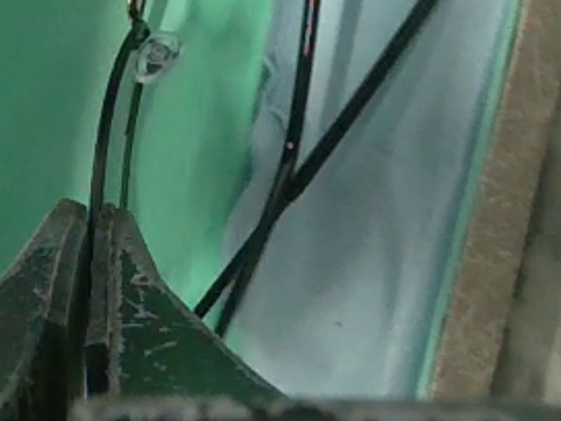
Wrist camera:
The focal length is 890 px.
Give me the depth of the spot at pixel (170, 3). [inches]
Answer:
The spot at pixel (170, 3) sits about 7.2 inches away.
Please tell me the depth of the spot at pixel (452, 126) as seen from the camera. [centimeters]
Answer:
The camera is 16.7 centimeters from the spot at pixel (452, 126).
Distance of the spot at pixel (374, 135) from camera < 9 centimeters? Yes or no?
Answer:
No
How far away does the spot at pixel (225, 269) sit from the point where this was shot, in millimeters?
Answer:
It's roughly 199 millimeters from the lens.
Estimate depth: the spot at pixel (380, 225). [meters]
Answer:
0.177 meters, roughly.
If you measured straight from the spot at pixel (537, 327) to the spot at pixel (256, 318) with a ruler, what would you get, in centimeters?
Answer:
They're about 5.8 centimeters apart.
